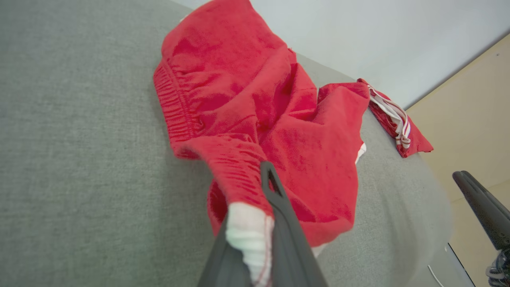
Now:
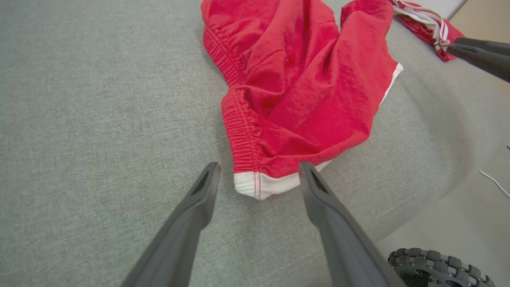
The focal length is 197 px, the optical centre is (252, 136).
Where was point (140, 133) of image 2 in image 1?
out of view
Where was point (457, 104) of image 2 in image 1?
[410, 210]
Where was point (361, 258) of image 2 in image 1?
on the gripper
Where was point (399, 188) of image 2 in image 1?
out of view
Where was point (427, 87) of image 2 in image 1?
[385, 188]
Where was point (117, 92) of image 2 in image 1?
out of view
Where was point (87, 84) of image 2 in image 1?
out of view
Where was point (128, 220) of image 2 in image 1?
out of view
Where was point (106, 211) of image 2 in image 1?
out of view
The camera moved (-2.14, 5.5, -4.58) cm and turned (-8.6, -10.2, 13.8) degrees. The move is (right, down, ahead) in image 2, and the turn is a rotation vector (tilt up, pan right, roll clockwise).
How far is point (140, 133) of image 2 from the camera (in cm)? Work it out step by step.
Match in image 1: out of view, so can't triangulate
Depth ~ 14.6 cm
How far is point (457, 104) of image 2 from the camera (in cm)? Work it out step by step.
Match in image 1: (410, 210)
Lens distortion: too large to triangulate
Depth ~ 29.1 cm
